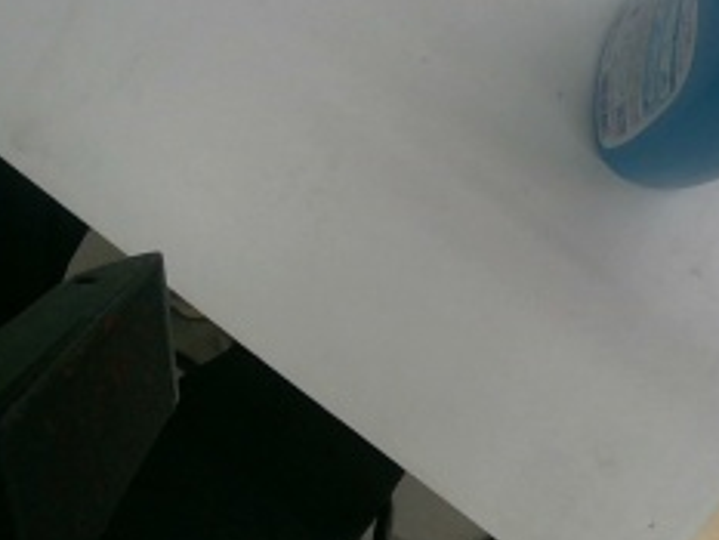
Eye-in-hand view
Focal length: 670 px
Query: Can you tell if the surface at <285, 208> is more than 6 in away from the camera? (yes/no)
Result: Yes.
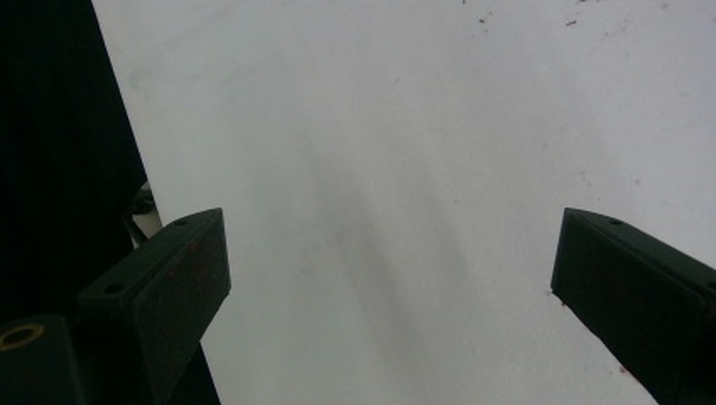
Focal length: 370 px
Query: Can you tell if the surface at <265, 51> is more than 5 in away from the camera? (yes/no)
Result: Yes.
